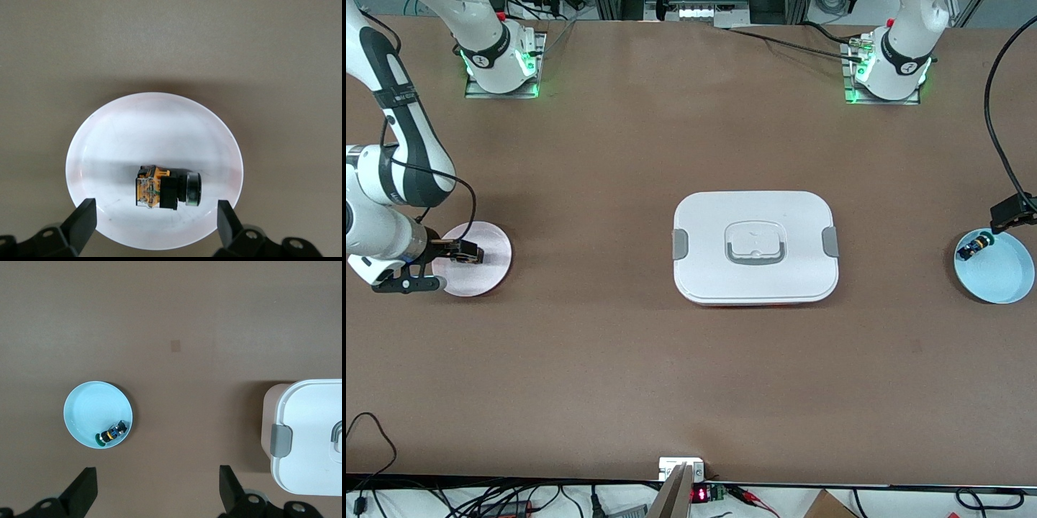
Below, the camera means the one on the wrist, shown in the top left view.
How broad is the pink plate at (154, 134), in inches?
7.3
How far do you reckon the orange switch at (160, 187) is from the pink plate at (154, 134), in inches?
2.1
